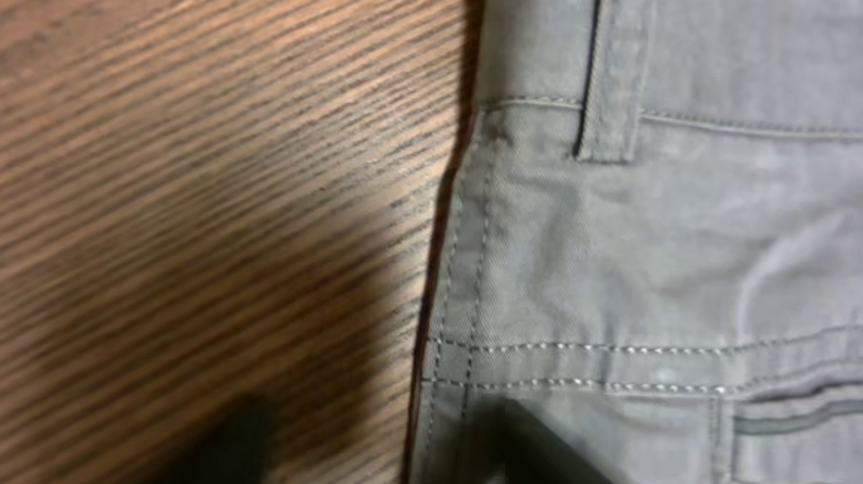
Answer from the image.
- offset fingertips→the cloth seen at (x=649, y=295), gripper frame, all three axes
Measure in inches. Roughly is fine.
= right by 2 / up by 1 / forward by 1
